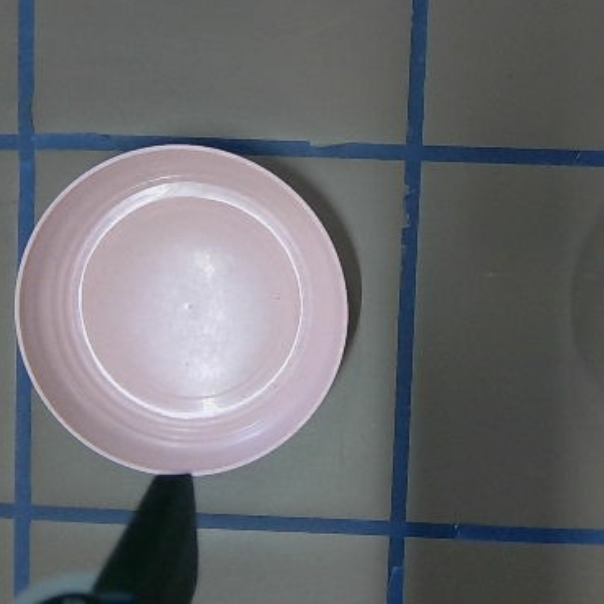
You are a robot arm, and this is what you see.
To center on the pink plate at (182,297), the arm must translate left.
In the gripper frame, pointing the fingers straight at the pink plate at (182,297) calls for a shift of 13.0 centimetres left and 3.2 centimetres down.
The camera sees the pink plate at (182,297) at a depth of 48.3 centimetres.
